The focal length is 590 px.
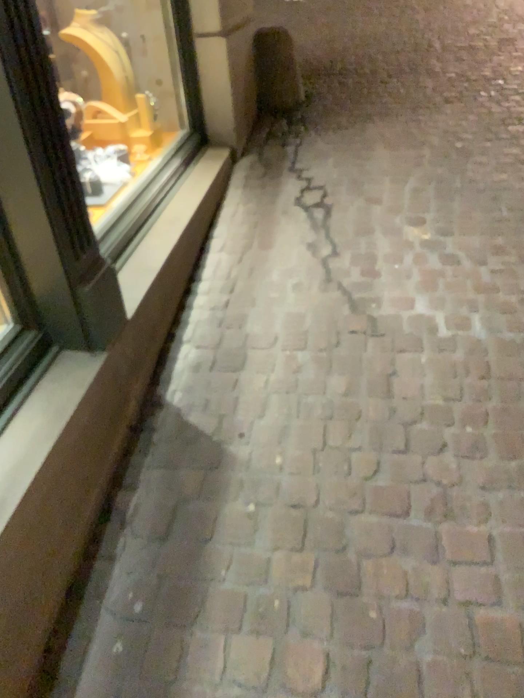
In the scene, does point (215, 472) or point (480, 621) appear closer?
point (480, 621)

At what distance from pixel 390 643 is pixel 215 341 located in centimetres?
111

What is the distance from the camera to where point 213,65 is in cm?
297

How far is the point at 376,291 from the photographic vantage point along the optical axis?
7.07 ft

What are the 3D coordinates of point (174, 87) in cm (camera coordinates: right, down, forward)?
(-44, -129, 298)

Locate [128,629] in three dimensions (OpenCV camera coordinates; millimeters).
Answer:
(-282, 614, 1253)

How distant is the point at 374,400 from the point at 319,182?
1539 millimetres

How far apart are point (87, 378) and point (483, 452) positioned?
3.41 feet

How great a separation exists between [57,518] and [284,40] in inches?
130

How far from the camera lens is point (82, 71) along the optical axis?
306 cm

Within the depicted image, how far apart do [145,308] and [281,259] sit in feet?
2.41

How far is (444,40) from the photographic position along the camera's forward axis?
475 centimetres

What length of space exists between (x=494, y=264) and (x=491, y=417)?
0.82m

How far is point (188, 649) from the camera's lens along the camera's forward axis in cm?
121

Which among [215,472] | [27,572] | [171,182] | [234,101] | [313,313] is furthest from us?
[234,101]

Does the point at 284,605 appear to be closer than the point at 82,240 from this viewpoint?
Yes

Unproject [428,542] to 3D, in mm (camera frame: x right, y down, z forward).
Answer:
(385, 463, 1354)

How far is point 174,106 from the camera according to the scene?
3016 millimetres

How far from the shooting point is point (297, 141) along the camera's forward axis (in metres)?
3.36

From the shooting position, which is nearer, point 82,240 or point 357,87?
point 82,240

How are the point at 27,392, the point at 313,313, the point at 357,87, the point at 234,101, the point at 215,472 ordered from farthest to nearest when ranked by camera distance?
the point at 357,87
the point at 234,101
the point at 313,313
the point at 215,472
the point at 27,392

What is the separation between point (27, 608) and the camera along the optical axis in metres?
1.20

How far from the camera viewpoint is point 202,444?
5.41 feet
